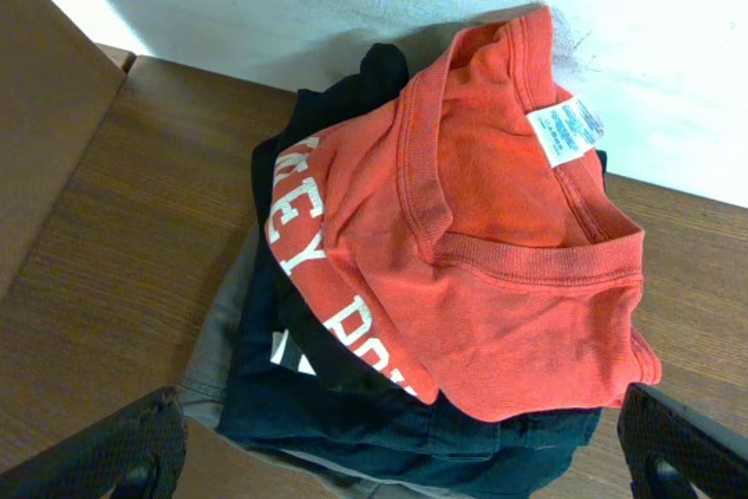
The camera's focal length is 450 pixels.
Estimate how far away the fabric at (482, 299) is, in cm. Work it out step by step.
True size ~ 17.8 cm
Endpoints: (397, 100), (530, 411)
Size in pixels = sqrt((530 - 397)**2 + (411 - 100)**2) = 338 px
Depth = focal length * true size / size in pixels = 450 * 17.8 / 338 = 23.7 cm
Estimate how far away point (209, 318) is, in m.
0.345
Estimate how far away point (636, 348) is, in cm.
20.8
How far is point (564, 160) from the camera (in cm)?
24.1
